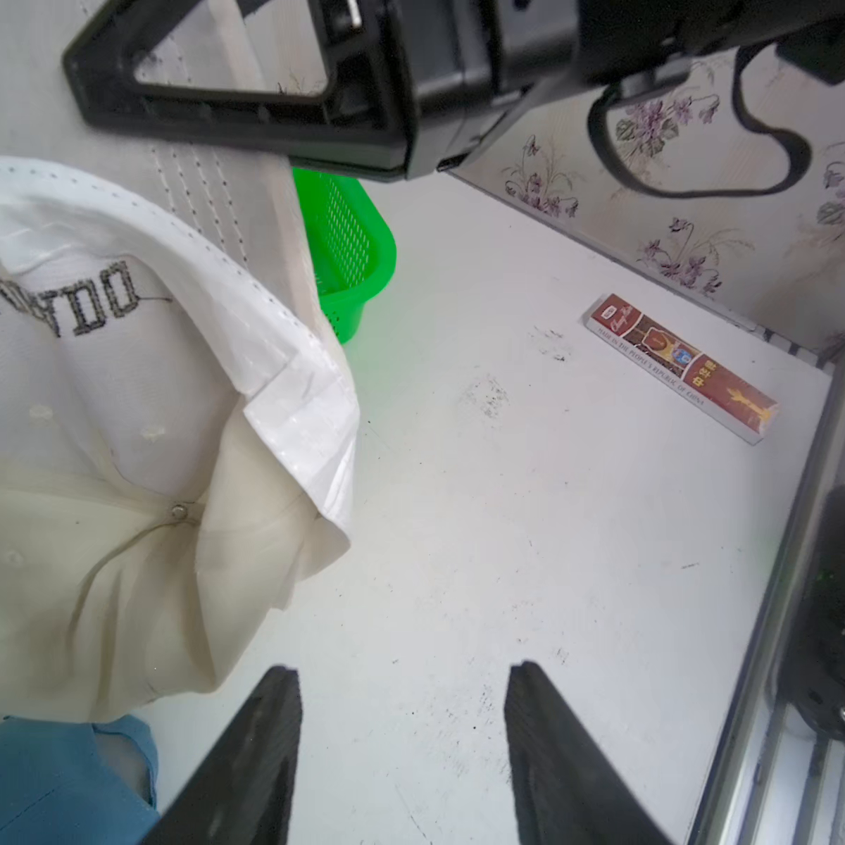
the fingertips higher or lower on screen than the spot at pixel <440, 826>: higher
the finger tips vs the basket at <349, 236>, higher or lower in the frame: lower
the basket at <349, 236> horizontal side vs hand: left
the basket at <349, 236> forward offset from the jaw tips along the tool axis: 435 mm
